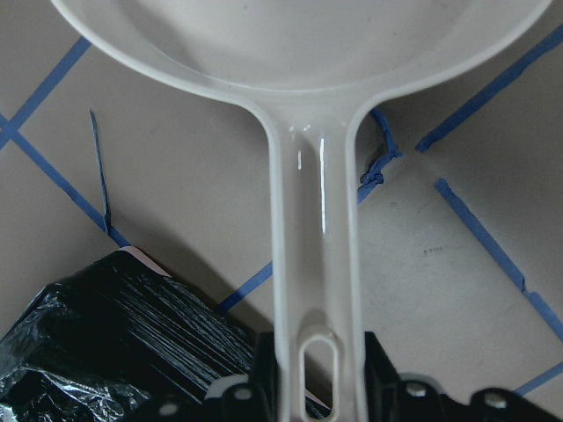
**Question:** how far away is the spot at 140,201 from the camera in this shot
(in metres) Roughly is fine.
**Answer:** 0.35 m

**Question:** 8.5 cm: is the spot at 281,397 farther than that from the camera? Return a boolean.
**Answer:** true

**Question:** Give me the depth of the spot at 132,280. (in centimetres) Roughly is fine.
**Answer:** 31 cm

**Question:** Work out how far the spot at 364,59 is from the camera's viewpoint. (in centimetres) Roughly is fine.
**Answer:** 19 cm

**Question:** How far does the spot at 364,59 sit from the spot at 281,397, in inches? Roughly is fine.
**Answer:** 6 in

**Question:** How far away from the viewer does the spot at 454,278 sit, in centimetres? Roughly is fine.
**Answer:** 35 cm

